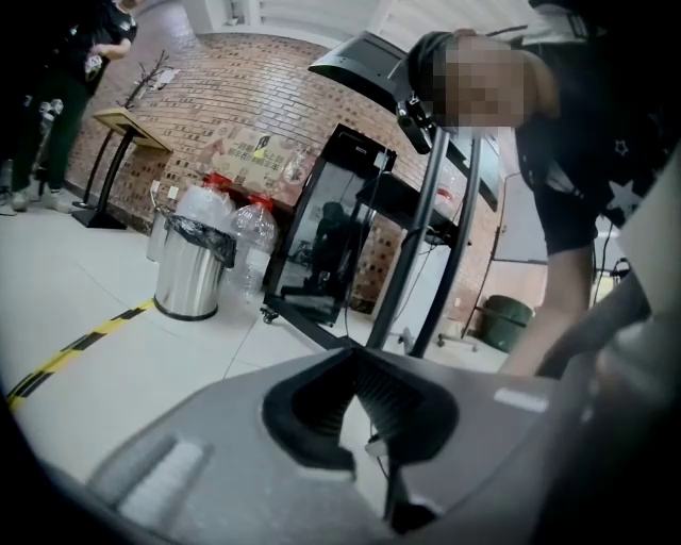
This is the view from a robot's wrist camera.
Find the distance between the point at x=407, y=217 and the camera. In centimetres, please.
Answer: 57 cm.
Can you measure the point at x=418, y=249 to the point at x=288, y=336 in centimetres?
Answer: 54 cm.
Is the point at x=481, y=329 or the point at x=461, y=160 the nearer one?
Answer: The point at x=461, y=160.
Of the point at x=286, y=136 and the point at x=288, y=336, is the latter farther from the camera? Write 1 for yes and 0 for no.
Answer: 0
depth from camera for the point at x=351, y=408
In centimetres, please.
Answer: 35 cm.
